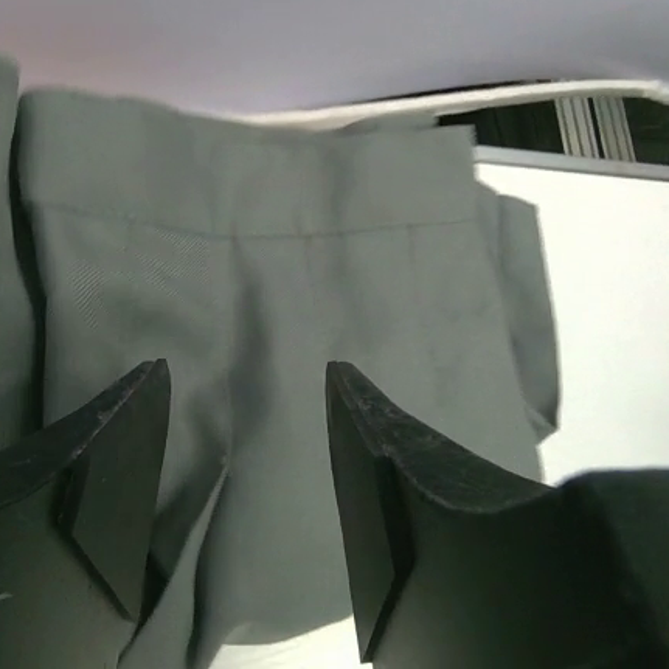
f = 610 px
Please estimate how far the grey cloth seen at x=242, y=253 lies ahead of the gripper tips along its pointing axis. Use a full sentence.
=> Along the tool axis, the grey cloth seen at x=242, y=253 sits beyond the tool tip by 0.072 meters.
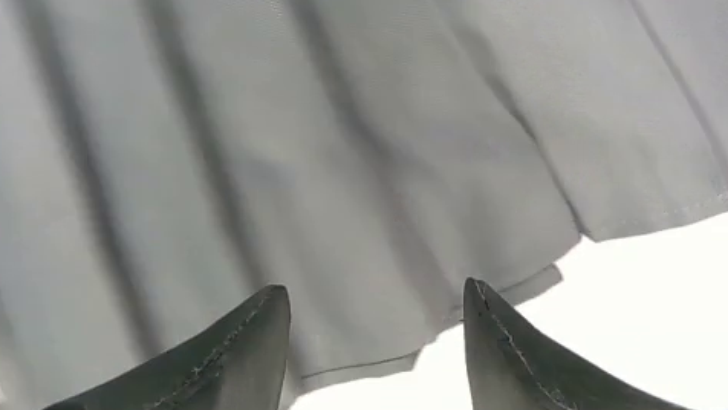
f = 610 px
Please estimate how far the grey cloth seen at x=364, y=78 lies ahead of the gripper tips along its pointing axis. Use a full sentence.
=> Along the tool axis, the grey cloth seen at x=364, y=78 sits beyond the tool tip by 0.118 meters.
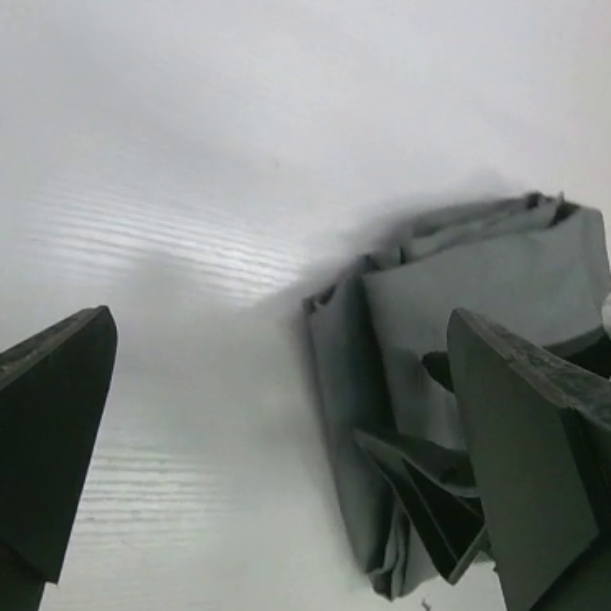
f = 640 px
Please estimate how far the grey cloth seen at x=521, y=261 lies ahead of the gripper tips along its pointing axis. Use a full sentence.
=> Along the tool axis, the grey cloth seen at x=521, y=261 sits beyond the tool tip by 0.175 meters.
